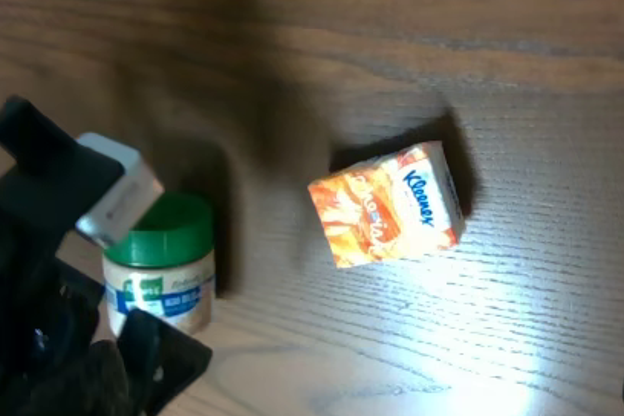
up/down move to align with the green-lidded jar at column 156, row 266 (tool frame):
down: 8 cm
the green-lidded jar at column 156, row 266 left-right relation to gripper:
left
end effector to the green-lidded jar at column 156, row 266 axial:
17 cm
